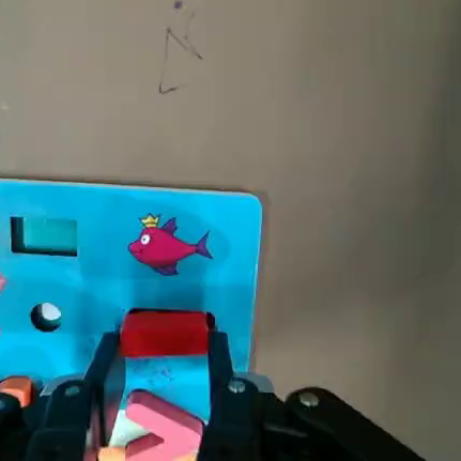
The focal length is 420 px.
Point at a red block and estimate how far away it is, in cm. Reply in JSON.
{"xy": [164, 333], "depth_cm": 14.8}
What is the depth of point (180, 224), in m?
0.15
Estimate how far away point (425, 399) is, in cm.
17.3
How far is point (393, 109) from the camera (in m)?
0.15
